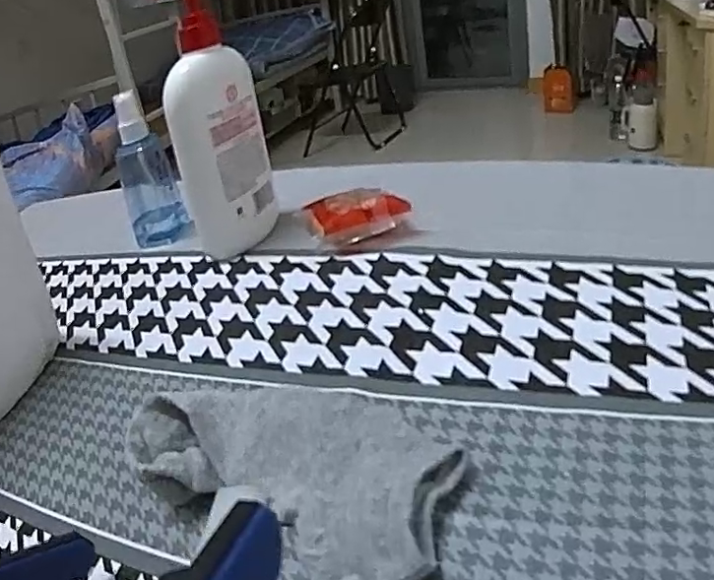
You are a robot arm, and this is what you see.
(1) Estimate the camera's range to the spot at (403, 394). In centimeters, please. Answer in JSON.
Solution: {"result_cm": 27.1}
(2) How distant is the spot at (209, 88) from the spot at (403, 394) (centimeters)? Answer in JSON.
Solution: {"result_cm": 24.5}
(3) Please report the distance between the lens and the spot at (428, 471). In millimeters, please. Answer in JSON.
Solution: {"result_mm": 208}
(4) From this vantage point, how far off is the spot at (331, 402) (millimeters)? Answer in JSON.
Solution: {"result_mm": 253}
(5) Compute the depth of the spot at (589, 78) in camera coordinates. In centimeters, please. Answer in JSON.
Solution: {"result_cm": 318.6}
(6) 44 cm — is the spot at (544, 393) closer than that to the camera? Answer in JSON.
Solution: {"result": true}
